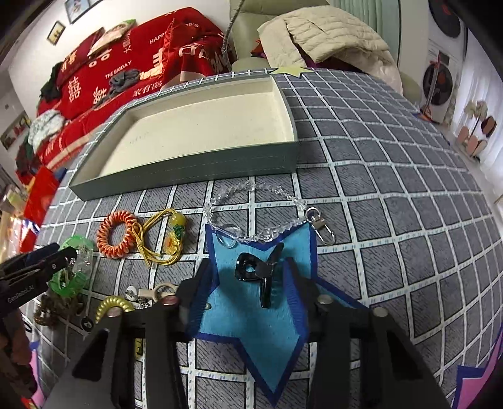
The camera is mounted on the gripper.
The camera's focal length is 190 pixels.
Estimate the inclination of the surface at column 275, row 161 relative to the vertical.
about 0 degrees

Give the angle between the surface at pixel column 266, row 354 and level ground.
about 1 degree

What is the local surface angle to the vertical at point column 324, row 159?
about 90 degrees

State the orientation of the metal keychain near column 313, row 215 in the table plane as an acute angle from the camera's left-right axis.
about 69 degrees

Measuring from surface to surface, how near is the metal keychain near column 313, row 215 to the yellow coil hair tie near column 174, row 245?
about 9.5 cm

